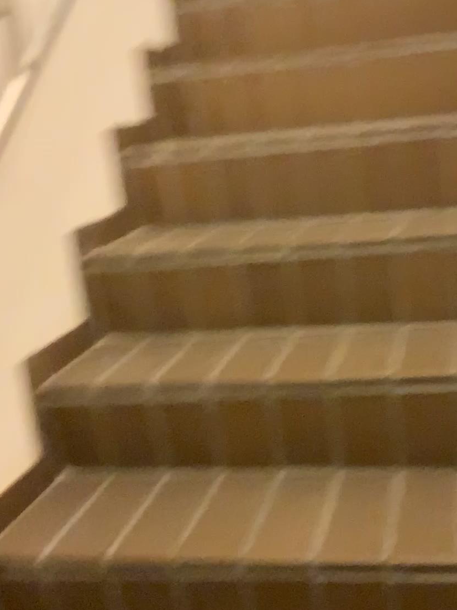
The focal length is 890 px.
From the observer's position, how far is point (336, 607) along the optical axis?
1.28 metres

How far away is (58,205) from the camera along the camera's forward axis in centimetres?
174

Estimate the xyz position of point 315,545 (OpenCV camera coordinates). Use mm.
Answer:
(130, 357, 1316)

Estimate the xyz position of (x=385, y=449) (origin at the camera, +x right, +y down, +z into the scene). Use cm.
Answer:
(27, 25, 150)

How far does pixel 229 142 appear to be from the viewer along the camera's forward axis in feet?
6.72

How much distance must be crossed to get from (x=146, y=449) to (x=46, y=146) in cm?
59

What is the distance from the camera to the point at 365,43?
220cm

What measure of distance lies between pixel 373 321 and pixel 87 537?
26.5 inches

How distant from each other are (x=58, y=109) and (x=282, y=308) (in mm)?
580

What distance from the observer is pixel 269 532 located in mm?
1365

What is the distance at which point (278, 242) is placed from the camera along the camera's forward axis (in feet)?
5.83

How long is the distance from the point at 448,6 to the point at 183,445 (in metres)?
1.34

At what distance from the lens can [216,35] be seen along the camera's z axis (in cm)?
254

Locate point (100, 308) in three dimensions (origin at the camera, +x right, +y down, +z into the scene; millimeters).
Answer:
(-260, 8, 1842)

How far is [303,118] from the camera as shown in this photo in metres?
2.20

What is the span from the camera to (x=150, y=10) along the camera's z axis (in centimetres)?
228
